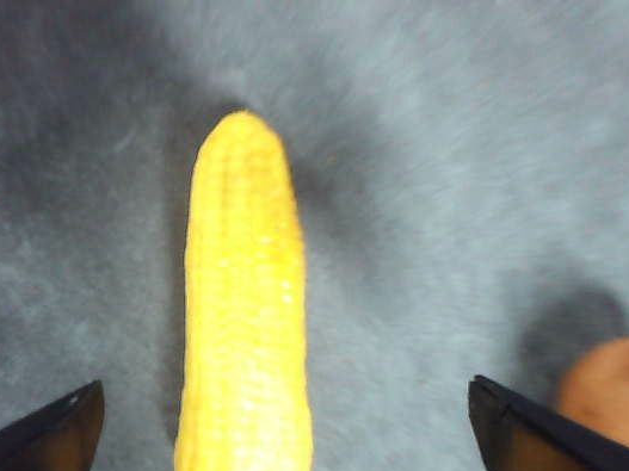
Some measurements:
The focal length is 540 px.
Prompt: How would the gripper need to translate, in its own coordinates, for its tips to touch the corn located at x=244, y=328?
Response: left: 1.4 centimetres, then up: 0.0 centimetres, then forward: 3.9 centimetres

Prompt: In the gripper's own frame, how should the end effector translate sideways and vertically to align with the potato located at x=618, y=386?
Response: right: 10.9 centimetres, then down: 2.2 centimetres

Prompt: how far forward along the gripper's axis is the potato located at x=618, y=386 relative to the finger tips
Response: 4.1 centimetres

